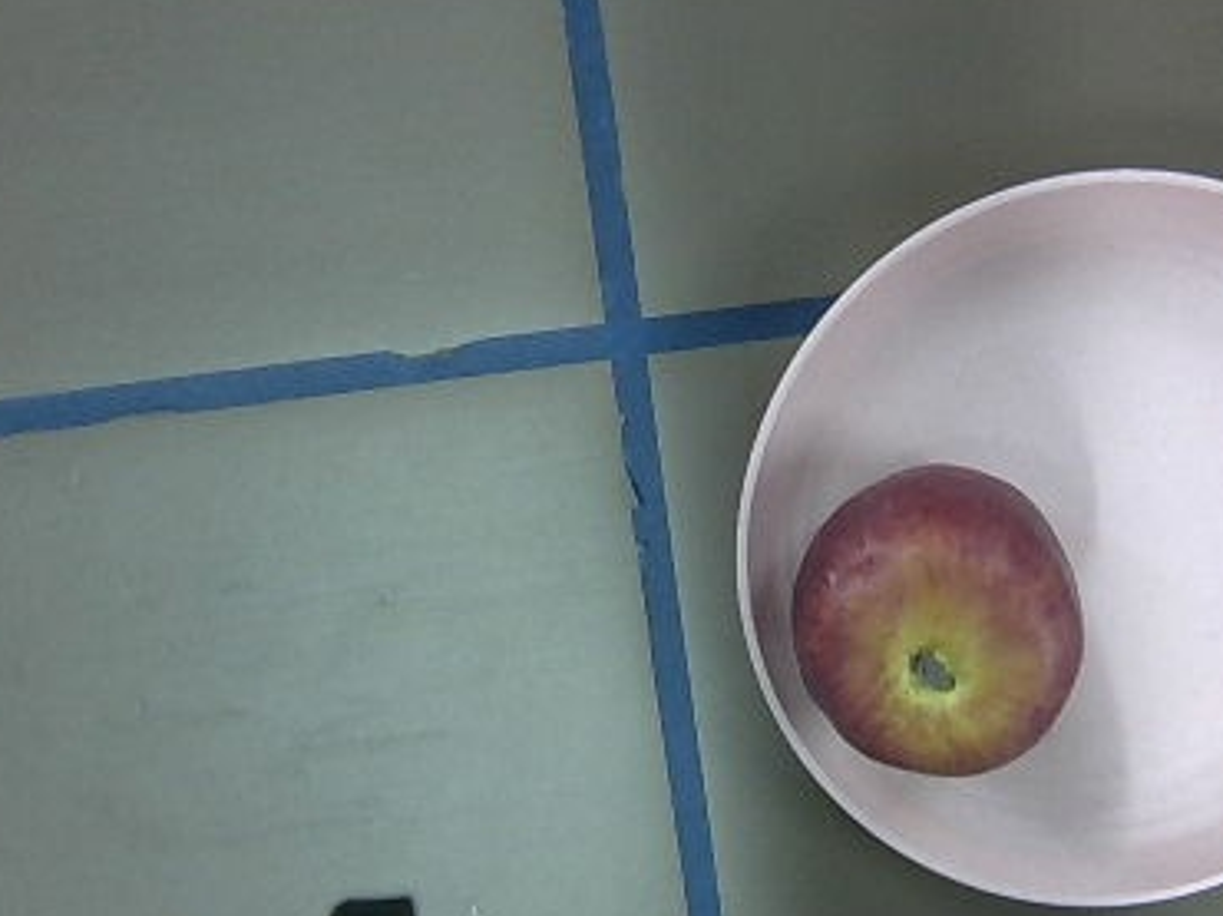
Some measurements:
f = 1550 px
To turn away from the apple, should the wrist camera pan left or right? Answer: left
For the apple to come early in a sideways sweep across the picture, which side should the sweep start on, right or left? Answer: right
